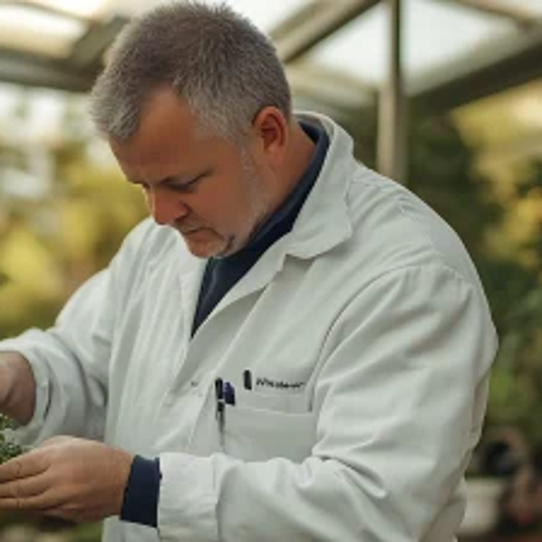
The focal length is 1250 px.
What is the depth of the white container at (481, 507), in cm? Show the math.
Endpoints: (486, 476), (478, 537)
Actual size ≈ 16.0 cm
Apparent size = √((486 − 478)² + (537 − 476)²) = 62 px
Depth = focal length × actual size ÷ apparent size = 1250 × 16.0 ÷ 62 = 322.6 cm
